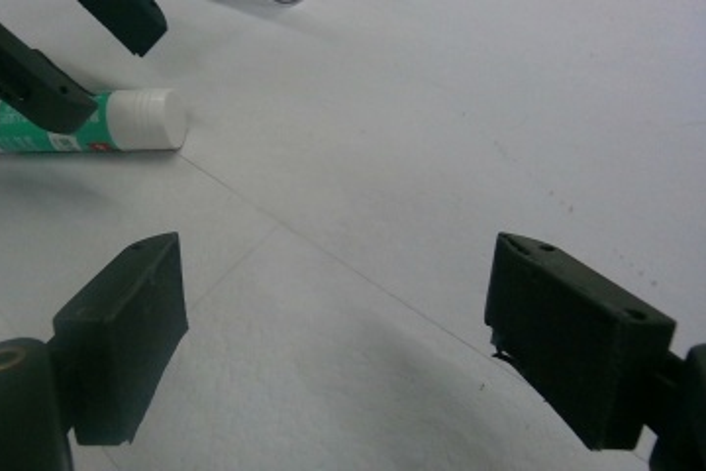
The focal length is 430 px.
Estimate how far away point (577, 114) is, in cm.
19.1
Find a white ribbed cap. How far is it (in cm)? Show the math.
Position in the image: (146, 112)
Edges: (108, 121), (185, 117)
Span in pixels = sqrt((185 - 108)^2 + (121 - 117)^2) = 77 px
True span ≈ 3.2 cm
Depth = focal length * true span / span in pixels = 430 * 3.2 / 77 = 17.9 cm
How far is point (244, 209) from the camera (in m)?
0.173
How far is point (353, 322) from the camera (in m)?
0.142
